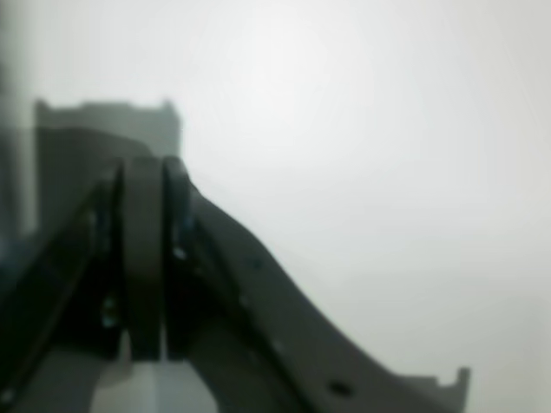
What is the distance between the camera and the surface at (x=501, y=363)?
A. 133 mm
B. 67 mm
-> A. 133 mm
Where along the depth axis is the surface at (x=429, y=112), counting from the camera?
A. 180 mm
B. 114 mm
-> B. 114 mm
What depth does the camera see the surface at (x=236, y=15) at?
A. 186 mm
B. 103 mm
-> B. 103 mm
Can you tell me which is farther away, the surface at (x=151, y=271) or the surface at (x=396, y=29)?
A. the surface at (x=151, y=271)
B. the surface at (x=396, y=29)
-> B. the surface at (x=396, y=29)
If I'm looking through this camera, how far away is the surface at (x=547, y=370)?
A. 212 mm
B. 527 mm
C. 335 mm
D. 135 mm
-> D. 135 mm
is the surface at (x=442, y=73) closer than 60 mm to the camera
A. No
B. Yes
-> A. No
